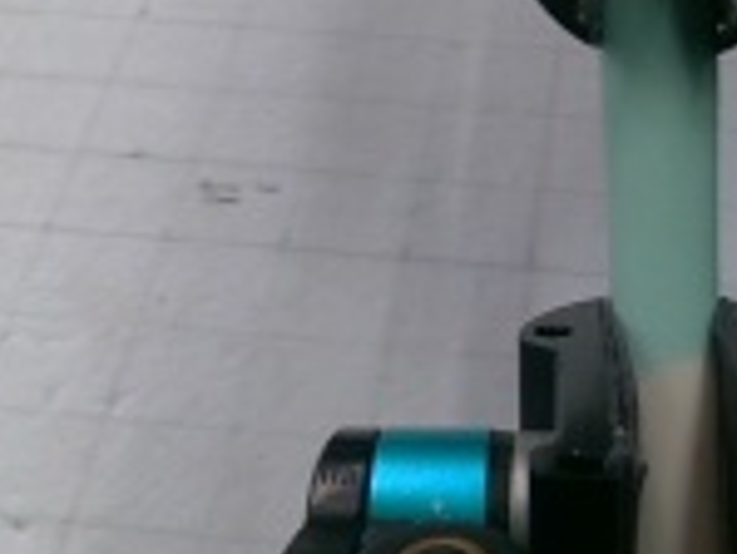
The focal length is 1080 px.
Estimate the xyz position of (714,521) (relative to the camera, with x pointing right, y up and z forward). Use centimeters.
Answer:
(3.1, -2.2, 9.2)

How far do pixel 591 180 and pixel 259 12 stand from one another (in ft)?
0.289

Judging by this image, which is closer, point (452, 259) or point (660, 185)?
point (660, 185)

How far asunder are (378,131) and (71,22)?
0.256 feet

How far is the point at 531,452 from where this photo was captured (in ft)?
0.265

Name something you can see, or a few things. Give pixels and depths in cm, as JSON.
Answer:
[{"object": "rod", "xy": [660, 170], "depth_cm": 9.7}]

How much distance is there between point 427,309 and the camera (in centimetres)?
20.2

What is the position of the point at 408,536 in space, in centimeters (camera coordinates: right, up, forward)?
(0.3, -1.8, 7.3)

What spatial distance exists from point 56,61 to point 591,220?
0.123m

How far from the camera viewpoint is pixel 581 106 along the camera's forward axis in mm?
225

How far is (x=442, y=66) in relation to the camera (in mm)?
237

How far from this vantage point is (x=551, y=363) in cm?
9.6

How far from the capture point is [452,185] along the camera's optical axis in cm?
21.7

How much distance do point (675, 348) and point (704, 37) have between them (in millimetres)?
29

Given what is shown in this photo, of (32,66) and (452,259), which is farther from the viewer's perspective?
(32,66)

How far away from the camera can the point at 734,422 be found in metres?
0.089

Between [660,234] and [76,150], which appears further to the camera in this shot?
[76,150]

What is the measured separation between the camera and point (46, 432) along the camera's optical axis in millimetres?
198
